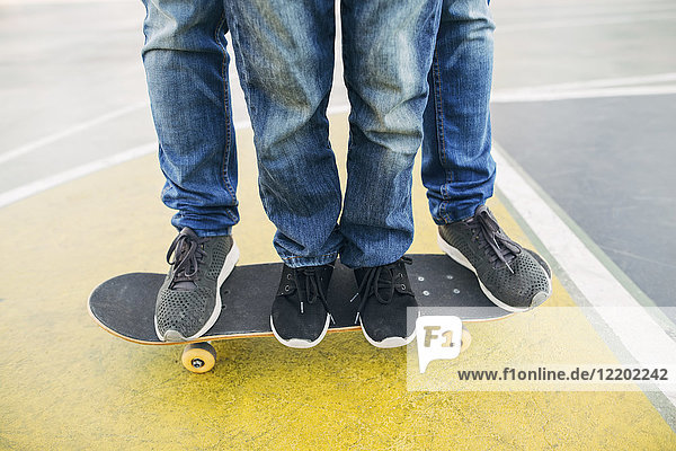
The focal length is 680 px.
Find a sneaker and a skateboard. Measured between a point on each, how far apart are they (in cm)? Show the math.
Sneaker: pixel (193, 285), depth ≈ 111.8 cm
Skateboard: pixel (257, 301), depth ≈ 116.9 cm
Gap across the image ≈ 10.4 cm
Depth gap = 116.9 − 111.8 = 5.1 cm
Distance = √(gap across the image² + depth gap²) = √(10.4² + 5.1²) = 11.6 cm
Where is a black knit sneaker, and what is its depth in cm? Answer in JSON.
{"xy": [497, 262], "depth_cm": 115.5}
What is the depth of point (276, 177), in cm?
101.9
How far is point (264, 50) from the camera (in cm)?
92.3
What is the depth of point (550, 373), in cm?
107.9
